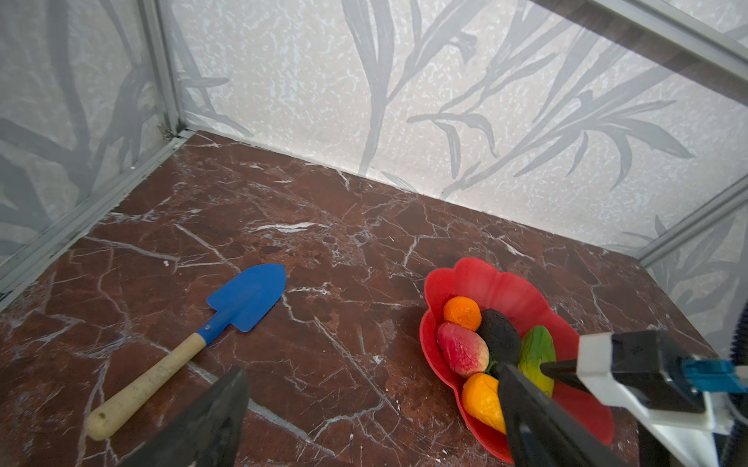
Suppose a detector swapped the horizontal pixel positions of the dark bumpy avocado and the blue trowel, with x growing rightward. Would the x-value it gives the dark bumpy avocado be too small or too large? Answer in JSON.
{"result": "too small"}
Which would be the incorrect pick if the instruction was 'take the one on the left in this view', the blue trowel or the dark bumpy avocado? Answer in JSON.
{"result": "the dark bumpy avocado"}
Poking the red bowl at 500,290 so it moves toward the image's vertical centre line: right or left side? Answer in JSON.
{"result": "right"}
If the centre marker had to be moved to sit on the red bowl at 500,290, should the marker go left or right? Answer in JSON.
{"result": "right"}
